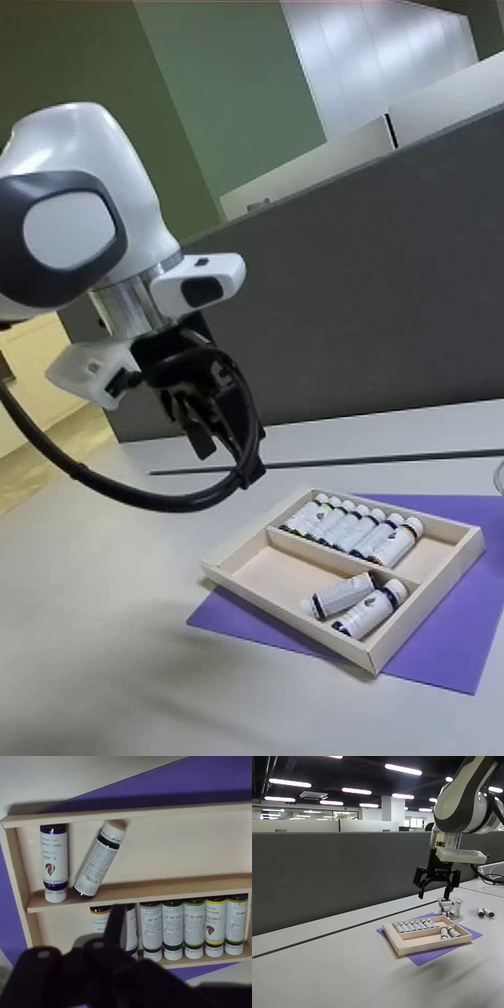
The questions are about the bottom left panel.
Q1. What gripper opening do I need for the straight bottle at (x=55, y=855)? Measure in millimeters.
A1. 24 millimeters

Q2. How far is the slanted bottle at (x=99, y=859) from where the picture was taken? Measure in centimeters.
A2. 29.7 centimeters

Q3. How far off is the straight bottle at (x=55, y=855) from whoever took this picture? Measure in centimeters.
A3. 28.6 centimeters

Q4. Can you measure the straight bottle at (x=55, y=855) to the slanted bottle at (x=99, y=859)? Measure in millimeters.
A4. 41 millimeters

